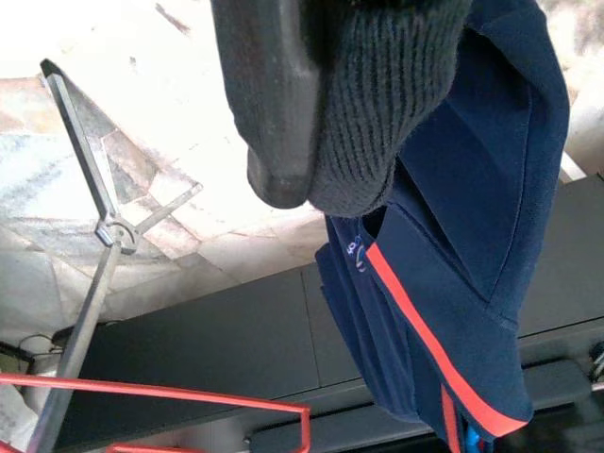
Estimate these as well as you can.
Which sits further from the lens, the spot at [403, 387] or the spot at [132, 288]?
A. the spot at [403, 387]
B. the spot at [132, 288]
B
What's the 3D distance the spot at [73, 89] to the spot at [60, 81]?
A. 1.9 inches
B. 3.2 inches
A
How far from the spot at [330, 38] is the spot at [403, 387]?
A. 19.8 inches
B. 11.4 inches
B
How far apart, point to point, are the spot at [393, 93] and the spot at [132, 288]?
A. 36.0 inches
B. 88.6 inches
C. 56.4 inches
C
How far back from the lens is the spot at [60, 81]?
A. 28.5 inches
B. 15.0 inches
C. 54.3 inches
A
